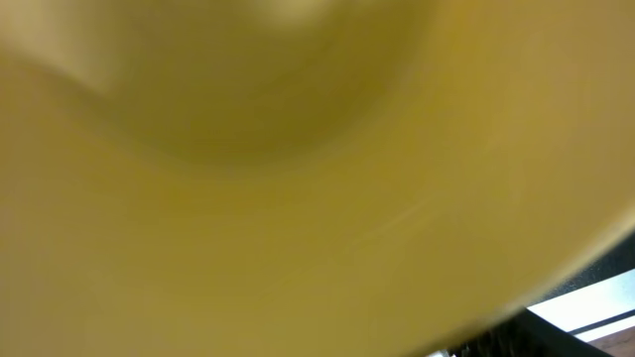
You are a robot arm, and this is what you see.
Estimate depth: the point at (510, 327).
~0.066 m

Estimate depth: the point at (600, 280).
~0.092 m

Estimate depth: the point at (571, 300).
~0.094 m

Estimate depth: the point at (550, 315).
~0.096 m

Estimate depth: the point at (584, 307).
~0.095 m

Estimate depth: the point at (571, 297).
~0.094 m

